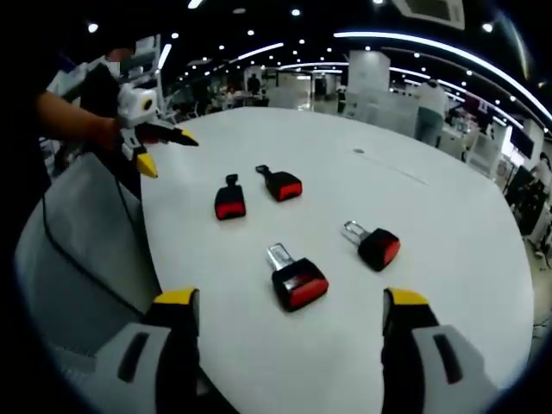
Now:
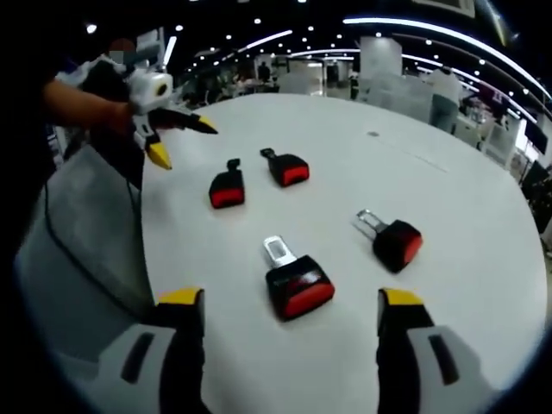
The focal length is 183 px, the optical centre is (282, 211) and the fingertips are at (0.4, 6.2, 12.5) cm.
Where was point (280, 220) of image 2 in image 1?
[278, 230]
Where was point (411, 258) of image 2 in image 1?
[391, 259]
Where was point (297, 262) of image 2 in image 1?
[297, 263]
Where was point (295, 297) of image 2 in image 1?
[297, 292]
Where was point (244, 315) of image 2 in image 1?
[253, 309]
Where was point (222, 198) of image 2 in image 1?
[225, 211]
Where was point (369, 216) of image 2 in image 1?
[355, 226]
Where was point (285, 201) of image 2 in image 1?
[281, 214]
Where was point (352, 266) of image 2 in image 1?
[341, 266]
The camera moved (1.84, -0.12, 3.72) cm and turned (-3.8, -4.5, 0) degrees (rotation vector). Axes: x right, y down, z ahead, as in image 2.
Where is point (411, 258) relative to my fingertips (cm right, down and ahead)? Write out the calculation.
Same point in image 1: (391, 259)
Lens distortion: significant, but it mostly cancels in the depth
Corrected for the turn = (391, 259) rotated by (3.8, 4.5, 0) degrees = (410, 248)
Disparity in y = 248 − 258 = -10 px
Pixels from centre = 248 − 211 = 37 px
Depth = (focal length × move down − pixels from centre × move ahead) / disparity = (183 × (-0.12) − 37 × 3.72) / (-10) = (-21.96 − 137.64) / (-10) = -159.6 / (-10) = 16.0 cm
Right of the camera ≈ 14.4 cm
Down from the camera ≈ 5.2 cm
Offset = (right, down, depth) − fingertips = (14.4, 5.2, 16.0) − (0.4, 6.2, 12.5) = (14.0, -1.0, 3.5) cm
Would the fingertips close on that exact spot? no
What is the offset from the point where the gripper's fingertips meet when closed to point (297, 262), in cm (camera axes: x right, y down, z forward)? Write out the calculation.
Same point in image 1: (297, 263)
Lens distortion: small
Corrected for the turn = (297, 263) rotated by (3.8, 4.5, 0) degrees = (311, 251)
Disparity in x = 311 − 297 = 14 px
Pixels from centre = 311 − 282 = 29 px
Depth = (focal length × move right − pixels from centre × move ahead) / disparity = (183 × 1.84 − 29 × 3.72) / 14 = (336.72 − 107.88) / 14 = 228.84 / 14 = 16.3 cm
Right of the camera ≈ 1.5 cm
Down from the camera ≈ 4.7 cm
Offset = (right, down, depth) − fingertips = (1.5, 4.7, 16.3) − (0.4, 6.2, 12.5) = (1.1, -1.5, 3.8) cm
Would the fingertips close on that exact spot? no
